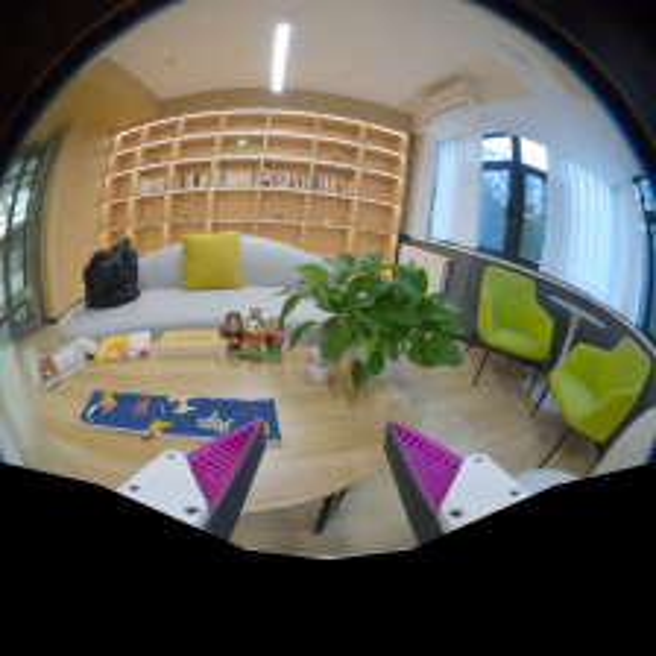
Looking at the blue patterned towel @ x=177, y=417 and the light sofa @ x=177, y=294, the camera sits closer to the blue patterned towel.
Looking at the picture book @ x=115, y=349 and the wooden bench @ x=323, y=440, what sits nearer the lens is the wooden bench.
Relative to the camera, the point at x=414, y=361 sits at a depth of 52.5 centimetres.
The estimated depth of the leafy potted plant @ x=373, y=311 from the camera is 52.4 centimetres.
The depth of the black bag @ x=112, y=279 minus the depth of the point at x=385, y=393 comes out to 32.1 centimetres.
